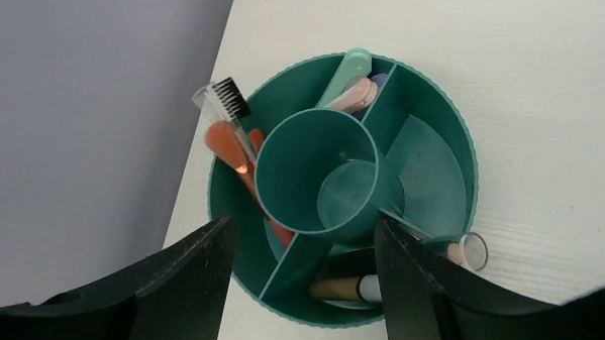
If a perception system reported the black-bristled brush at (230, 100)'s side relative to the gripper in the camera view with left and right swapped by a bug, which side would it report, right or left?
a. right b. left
a. right

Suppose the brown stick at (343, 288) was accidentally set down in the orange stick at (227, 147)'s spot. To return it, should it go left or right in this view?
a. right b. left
a. right

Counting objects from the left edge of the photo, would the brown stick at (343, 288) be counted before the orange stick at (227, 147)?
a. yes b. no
b. no

